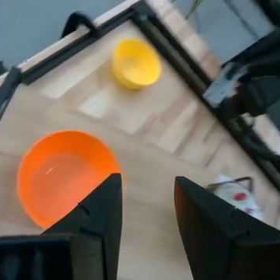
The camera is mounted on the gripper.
tool tip to the orange bowl seen at (64, 177):
23.0 cm
